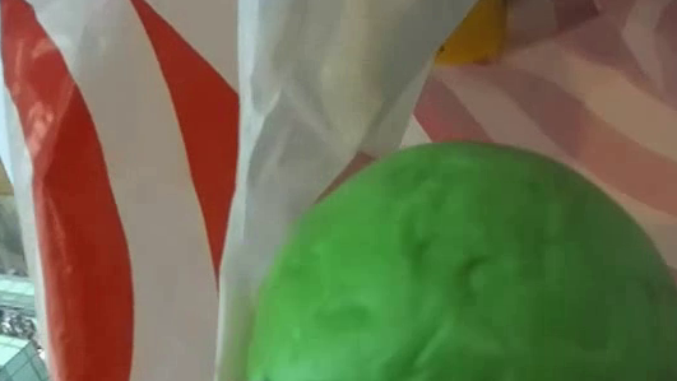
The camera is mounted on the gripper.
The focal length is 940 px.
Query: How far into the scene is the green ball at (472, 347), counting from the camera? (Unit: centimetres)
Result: about 12.7 cm
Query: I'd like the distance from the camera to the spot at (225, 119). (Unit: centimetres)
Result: about 24.9 cm
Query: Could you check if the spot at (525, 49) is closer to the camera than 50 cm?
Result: yep
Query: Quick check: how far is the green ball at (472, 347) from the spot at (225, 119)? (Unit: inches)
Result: about 5.4 in
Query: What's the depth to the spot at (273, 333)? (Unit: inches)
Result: about 5.8 in
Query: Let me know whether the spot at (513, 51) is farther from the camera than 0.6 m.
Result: nope
